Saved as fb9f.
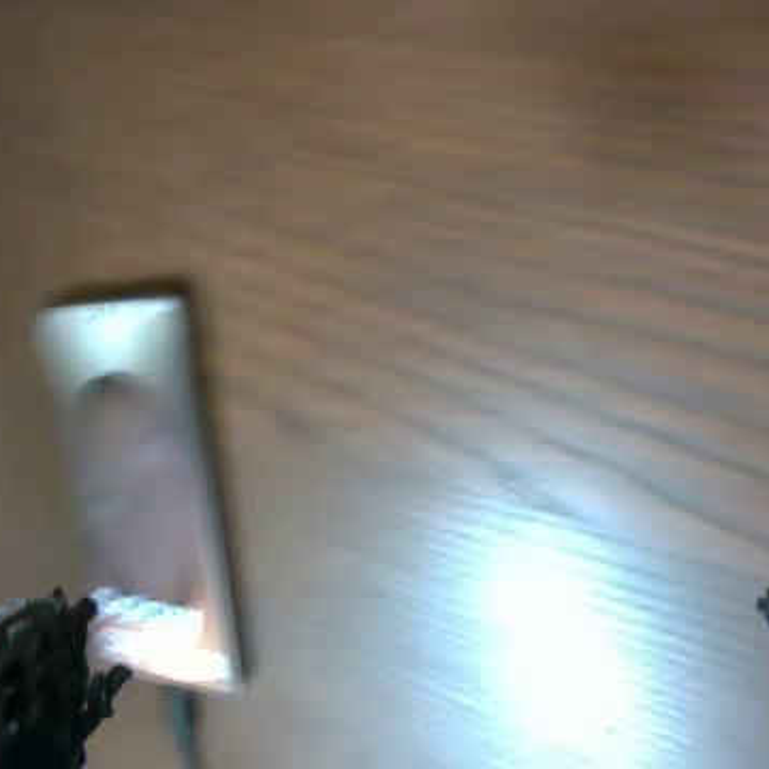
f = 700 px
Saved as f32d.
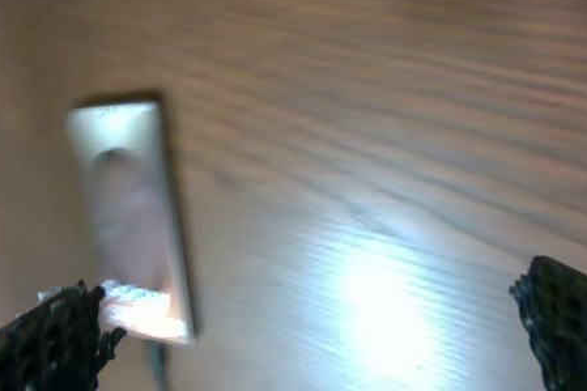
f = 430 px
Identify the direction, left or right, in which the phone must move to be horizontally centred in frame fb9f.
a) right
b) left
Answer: a
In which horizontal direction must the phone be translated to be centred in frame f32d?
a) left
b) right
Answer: b
